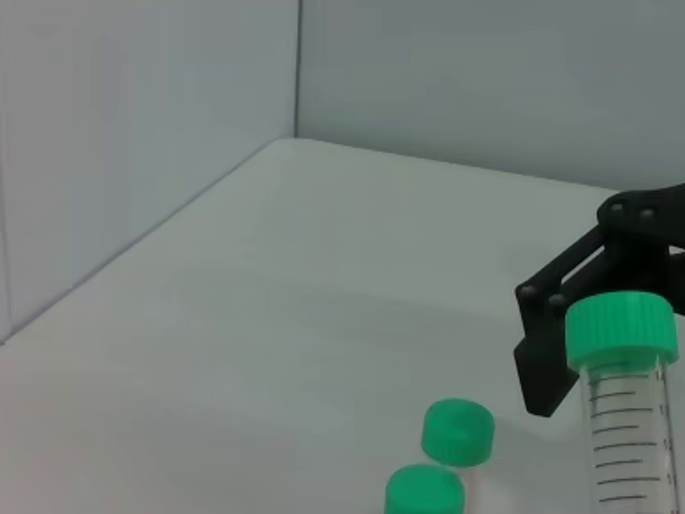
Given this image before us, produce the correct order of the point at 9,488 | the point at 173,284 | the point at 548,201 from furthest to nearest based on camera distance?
the point at 548,201 → the point at 173,284 → the point at 9,488

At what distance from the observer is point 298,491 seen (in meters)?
0.46

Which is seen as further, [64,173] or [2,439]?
[64,173]

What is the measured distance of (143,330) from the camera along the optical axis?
1.894 feet

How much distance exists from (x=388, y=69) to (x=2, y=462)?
0.47 meters

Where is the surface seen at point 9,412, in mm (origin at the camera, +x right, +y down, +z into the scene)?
(-152, 72, 503)

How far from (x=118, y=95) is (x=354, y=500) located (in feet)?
0.90

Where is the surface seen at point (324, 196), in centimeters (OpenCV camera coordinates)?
(-1.3, -4.3, 76.5)

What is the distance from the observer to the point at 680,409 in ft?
1.77

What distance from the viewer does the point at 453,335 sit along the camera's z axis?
0.60 metres

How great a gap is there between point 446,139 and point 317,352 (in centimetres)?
32.4

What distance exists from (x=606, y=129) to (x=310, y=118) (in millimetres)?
235

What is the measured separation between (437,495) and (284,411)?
0.24 m

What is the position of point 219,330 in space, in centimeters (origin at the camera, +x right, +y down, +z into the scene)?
(-6.6, 4.0, 58.3)

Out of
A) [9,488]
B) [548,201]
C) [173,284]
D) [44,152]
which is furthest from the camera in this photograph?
[548,201]

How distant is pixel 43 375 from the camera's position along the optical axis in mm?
532

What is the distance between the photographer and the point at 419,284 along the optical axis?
65.0 centimetres

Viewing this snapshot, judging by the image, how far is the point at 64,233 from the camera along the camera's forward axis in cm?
58.6

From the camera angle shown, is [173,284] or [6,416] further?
[173,284]

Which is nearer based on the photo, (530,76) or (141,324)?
(141,324)

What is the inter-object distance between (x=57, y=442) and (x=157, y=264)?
0.596ft

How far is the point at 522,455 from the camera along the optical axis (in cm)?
49.7

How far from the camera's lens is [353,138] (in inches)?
34.08
